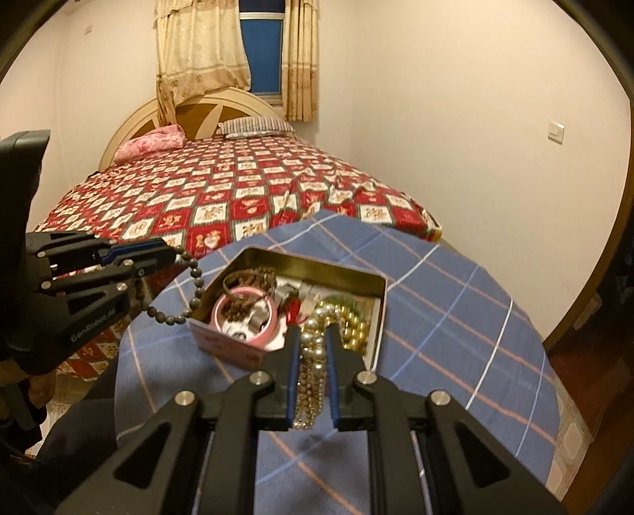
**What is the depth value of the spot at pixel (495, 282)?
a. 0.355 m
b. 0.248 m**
a. 0.355 m

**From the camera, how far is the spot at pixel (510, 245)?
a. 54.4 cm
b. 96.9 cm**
b. 96.9 cm

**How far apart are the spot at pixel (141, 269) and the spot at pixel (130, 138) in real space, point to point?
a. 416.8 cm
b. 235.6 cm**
b. 235.6 cm

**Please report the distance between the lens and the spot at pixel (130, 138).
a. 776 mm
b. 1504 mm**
b. 1504 mm

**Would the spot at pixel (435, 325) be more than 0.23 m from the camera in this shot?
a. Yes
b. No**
a. Yes

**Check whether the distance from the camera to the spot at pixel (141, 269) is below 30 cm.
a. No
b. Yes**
b. Yes

